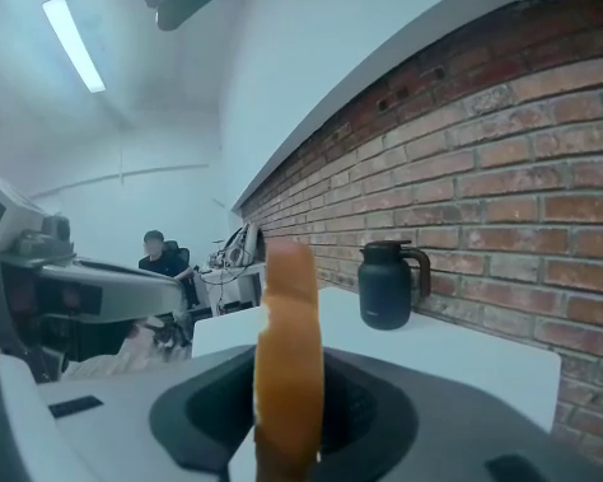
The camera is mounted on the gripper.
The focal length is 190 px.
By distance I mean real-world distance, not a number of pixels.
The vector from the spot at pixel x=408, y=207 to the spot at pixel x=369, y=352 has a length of 39.2 centimeters.
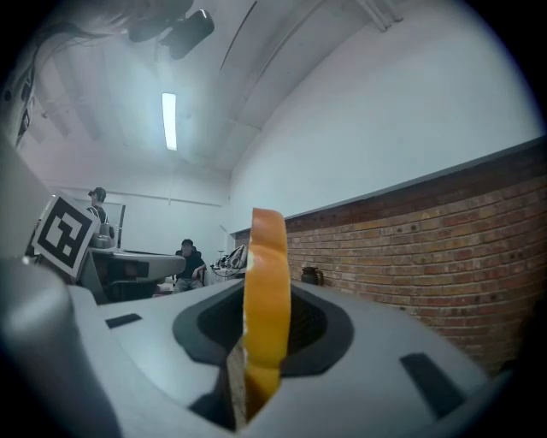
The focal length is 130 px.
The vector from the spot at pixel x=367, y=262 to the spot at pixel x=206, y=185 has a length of 326.8 centimeters.
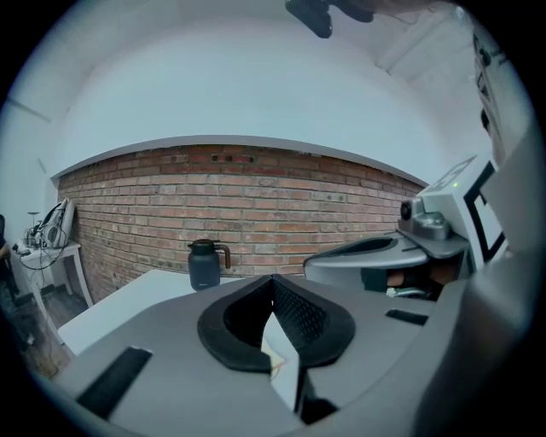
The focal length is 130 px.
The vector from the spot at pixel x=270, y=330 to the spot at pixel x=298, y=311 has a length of 40.5 centimeters.
